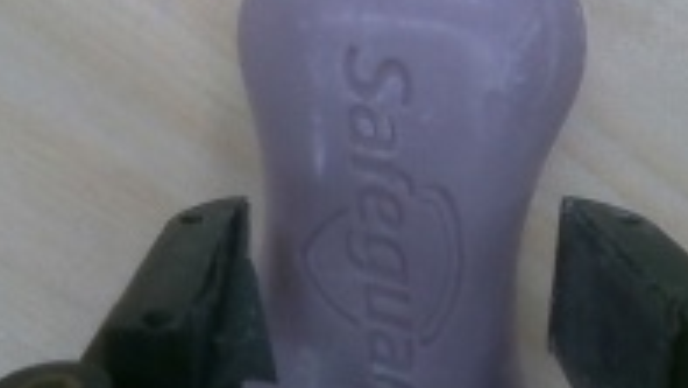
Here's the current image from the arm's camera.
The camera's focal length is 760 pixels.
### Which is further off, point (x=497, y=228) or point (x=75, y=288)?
point (x=75, y=288)

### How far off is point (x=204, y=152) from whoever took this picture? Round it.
14 centimeters

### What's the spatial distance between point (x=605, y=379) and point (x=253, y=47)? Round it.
7 centimeters

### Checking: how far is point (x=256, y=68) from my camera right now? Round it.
11 centimeters

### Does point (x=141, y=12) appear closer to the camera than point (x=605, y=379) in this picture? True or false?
false

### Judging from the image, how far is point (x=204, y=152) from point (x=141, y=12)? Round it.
3 centimeters

